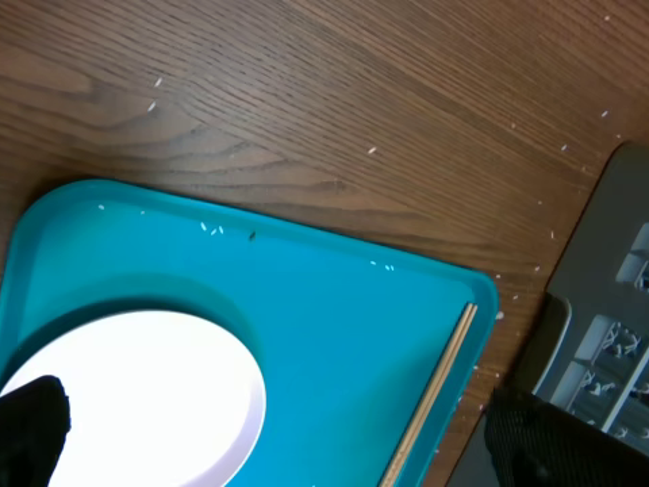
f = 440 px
Operator: Quick check: fingertips to the white bowl seen at 158,372, along the approach axis, how far? In centimeters, please. Just the number.
Robot: 16.5
Operator: Which way should I jog the tool to line it up with the white bowl seen at 158,372, left or right?
Robot: left
Operator: Which way to the thin light wooden chopstick seen at 437,379 from the tool tip, left or right?
Robot: right
Operator: How much farther forward along the tool axis is the thin light wooden chopstick seen at 437,379 than the fingertips? In centimeters, please. Just the number.
Robot: 26.1
Operator: What lateral correction lines the TCP up with the teal tray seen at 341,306? In centimeters, please.
Robot: 5.1 to the right
Operator: Depth reading at the teal tray? In centimeters, please. Just the number.
Robot: 36.2
